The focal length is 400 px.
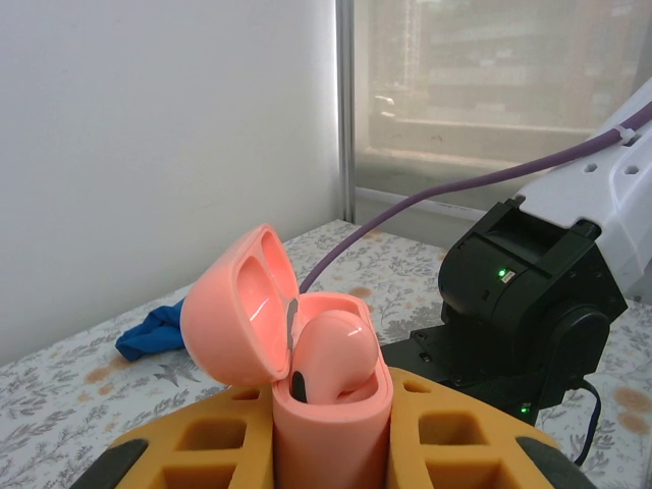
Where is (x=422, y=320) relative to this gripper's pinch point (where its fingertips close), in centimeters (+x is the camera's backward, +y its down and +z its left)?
(-54.3, 8.5, -15.8)

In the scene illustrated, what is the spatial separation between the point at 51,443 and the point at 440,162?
861mm

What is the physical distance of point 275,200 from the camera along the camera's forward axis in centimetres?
93.9

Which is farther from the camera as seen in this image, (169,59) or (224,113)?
(224,113)

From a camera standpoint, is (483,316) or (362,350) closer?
(362,350)

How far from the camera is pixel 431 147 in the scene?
929mm

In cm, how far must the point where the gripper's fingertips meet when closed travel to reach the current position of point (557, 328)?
14.5

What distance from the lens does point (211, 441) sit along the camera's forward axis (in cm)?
7.2

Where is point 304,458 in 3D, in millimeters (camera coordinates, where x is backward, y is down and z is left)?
(-64, 35, 3)

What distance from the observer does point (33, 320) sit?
62.6cm

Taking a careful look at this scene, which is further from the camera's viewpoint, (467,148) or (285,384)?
(467,148)

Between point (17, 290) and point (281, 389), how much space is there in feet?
2.292

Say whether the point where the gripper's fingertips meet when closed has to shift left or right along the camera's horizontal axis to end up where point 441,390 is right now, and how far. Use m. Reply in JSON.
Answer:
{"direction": "right", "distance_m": 0.022}

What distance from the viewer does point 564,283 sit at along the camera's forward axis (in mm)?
188

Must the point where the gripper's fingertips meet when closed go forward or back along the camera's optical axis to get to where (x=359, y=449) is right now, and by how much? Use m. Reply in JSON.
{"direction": "back", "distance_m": 0.029}

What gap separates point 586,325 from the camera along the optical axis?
0.606 feet

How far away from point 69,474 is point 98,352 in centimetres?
20.9

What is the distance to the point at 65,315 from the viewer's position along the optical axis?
2.162ft

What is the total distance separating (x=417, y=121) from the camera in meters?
0.927

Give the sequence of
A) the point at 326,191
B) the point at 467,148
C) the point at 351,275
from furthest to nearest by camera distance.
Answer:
1. the point at 326,191
2. the point at 467,148
3. the point at 351,275

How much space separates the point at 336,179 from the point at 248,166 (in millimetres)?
290

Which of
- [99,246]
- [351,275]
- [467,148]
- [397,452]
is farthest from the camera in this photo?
[467,148]

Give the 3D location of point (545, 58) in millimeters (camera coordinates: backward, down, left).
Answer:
(-724, -340, -408)

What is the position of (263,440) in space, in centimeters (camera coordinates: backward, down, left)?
(-6.6, 3.3, 1.0)

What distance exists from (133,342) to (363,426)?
56.1 centimetres

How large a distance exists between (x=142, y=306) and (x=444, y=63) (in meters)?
0.771

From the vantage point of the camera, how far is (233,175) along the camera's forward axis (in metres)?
0.837
